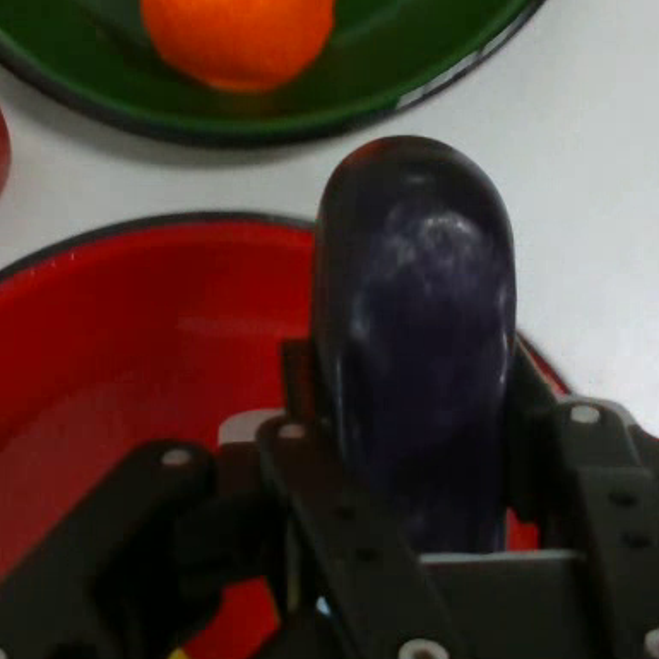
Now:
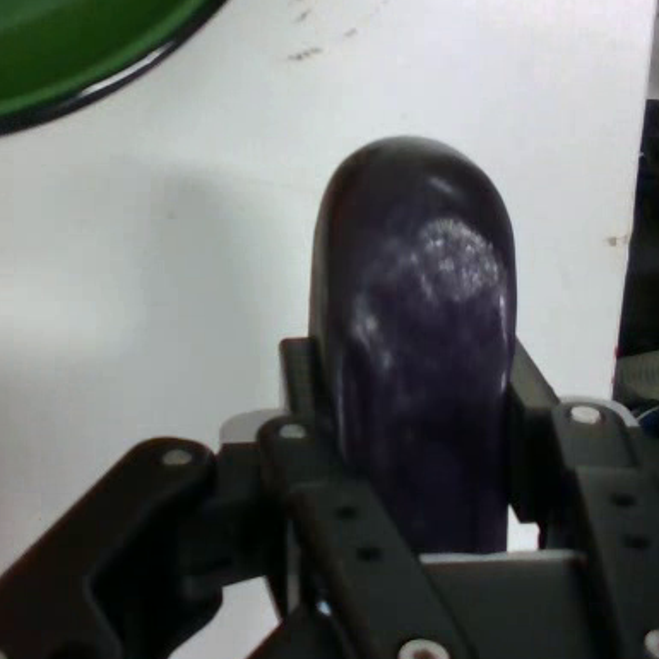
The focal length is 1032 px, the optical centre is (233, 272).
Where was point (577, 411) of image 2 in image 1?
on the gripper
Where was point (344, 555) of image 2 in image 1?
on the gripper
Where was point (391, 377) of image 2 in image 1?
moved
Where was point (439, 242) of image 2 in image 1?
moved
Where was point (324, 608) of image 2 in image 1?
on the gripper
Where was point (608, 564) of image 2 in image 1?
on the gripper
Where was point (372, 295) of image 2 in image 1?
moved
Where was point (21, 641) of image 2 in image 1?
on the gripper
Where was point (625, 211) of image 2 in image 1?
out of view
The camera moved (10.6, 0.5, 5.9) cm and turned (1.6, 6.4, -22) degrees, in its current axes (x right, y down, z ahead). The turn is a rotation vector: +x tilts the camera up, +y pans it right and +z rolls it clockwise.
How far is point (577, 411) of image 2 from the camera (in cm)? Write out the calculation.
Match in image 1: it moves with the camera, so can't triangulate
Estimated depth ≈ 15.6 cm
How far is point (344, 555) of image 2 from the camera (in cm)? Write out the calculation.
Match in image 1: it moves with the camera, so can't triangulate
Estimated depth ≈ 11.0 cm
